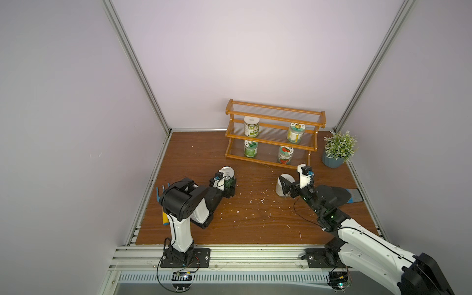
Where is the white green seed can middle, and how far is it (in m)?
(251, 123), 0.919 m
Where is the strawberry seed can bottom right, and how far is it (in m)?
(285, 156), 0.987 m
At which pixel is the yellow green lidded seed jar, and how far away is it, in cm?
(296, 132), 90.4 cm
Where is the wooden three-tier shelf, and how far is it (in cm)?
(275, 136), 99.0 cm
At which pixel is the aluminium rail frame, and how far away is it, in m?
(229, 264), 0.740 m
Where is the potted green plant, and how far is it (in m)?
(339, 148), 0.902 m
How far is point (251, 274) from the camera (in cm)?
71.7
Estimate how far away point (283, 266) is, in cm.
73.5
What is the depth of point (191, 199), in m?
0.519
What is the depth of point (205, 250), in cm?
76.5
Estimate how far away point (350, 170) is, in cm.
105.7
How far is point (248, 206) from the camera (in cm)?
89.6
